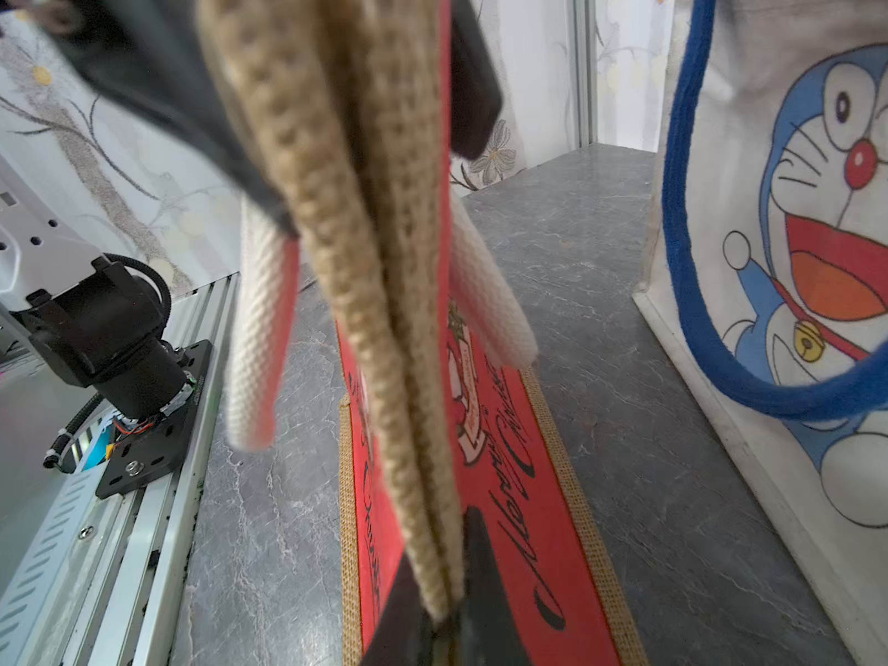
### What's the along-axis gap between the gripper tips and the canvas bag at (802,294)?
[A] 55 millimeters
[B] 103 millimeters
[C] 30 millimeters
B

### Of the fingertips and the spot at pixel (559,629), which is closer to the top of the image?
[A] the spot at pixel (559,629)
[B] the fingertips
B

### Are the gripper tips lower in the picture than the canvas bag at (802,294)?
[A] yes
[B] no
A

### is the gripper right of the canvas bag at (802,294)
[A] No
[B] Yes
A

